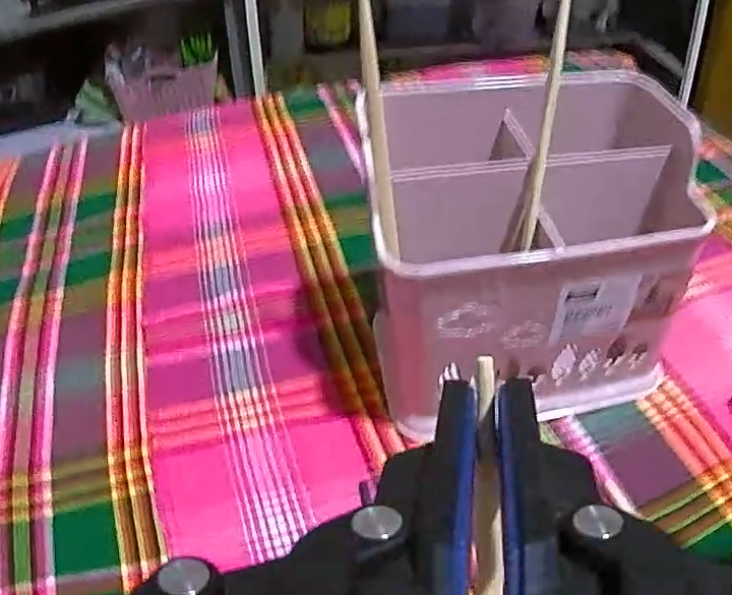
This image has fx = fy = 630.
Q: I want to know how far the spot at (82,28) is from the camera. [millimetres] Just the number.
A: 1155
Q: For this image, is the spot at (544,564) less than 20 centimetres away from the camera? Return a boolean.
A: true
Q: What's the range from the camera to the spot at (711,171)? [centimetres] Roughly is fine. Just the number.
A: 45
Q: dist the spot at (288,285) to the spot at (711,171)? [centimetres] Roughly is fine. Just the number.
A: 35
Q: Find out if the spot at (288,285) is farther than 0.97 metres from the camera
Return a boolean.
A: false
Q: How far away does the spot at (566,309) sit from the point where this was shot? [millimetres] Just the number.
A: 257
